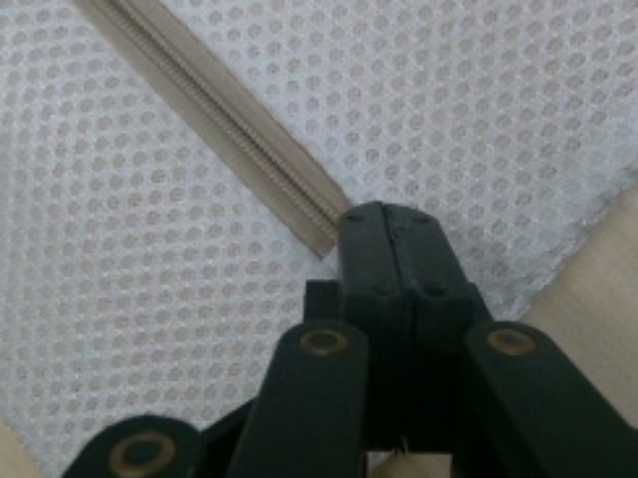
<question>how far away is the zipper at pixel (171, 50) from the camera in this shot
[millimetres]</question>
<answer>110 mm</answer>
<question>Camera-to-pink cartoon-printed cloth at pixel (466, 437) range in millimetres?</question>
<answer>not in view</answer>
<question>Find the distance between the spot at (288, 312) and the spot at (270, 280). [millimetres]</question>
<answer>6 mm</answer>
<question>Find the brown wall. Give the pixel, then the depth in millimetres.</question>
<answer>can't see any brown wall</answer>
